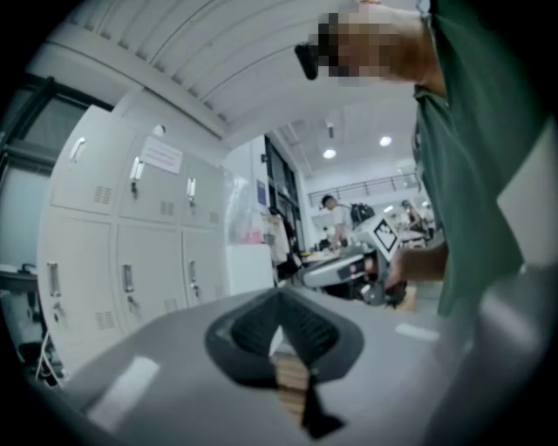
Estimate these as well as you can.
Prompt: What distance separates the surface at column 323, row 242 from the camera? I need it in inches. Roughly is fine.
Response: 175

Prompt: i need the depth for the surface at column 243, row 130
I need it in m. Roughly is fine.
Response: 1.33

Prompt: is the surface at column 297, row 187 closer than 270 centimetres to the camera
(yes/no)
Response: no

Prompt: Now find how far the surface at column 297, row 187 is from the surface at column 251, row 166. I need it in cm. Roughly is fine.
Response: 399

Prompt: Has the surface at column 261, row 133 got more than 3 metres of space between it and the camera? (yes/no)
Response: no

